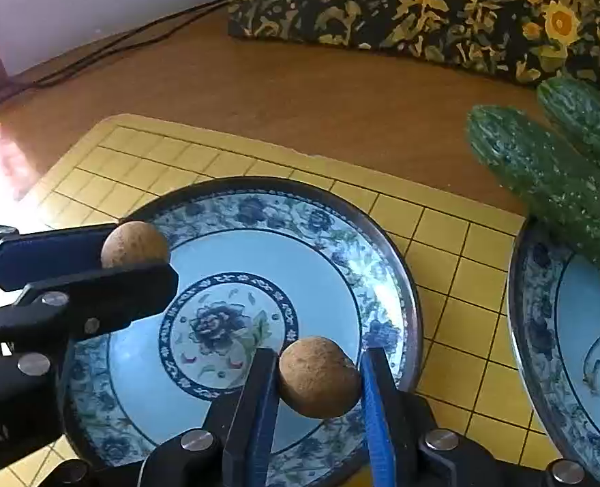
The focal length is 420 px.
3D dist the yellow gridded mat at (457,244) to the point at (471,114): 59 millimeters
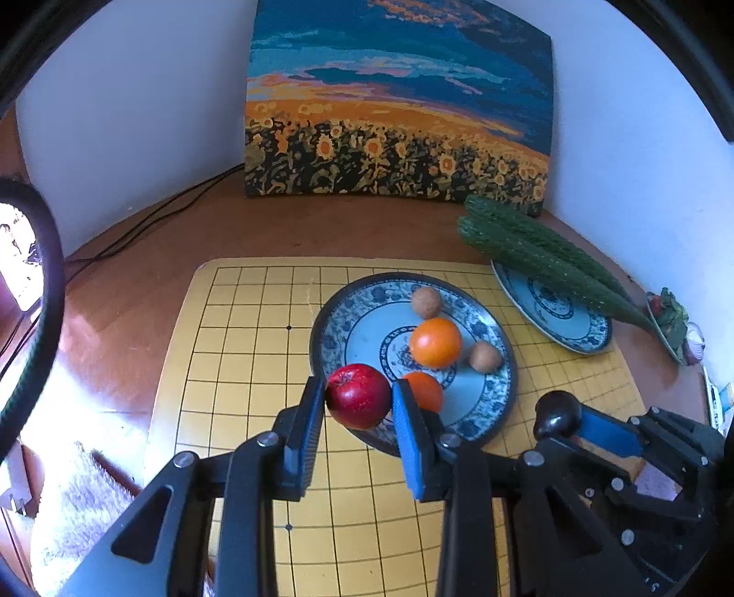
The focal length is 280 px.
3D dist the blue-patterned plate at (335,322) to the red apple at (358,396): 89 millimeters
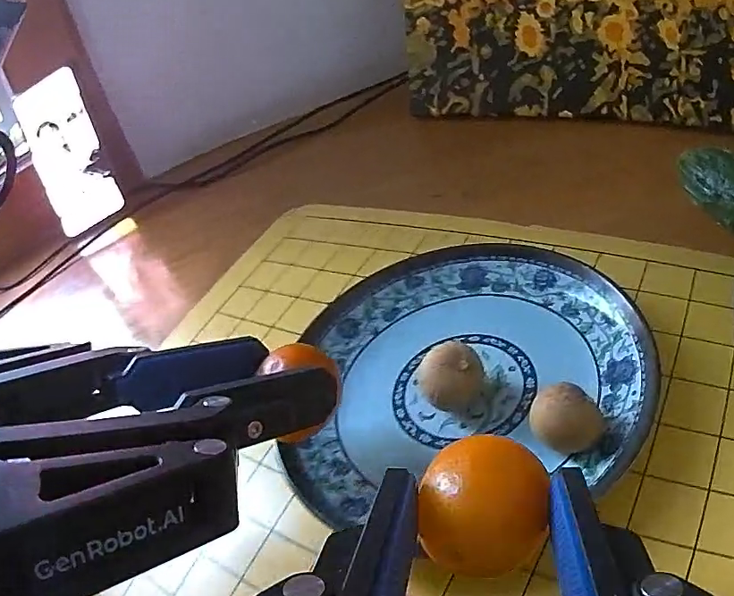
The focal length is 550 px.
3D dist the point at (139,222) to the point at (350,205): 225 millimeters
